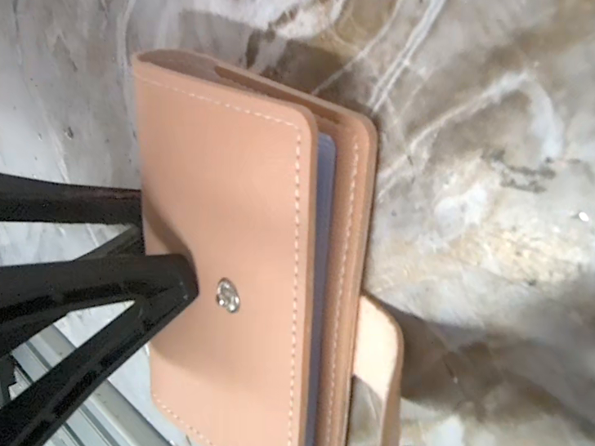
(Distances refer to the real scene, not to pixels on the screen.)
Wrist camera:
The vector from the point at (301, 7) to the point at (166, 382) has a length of 12 cm.
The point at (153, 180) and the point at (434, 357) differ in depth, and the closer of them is the point at (434, 357).
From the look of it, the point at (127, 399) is 28 cm from the camera.
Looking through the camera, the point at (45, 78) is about 25 cm away.
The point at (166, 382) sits 19 cm from the camera.
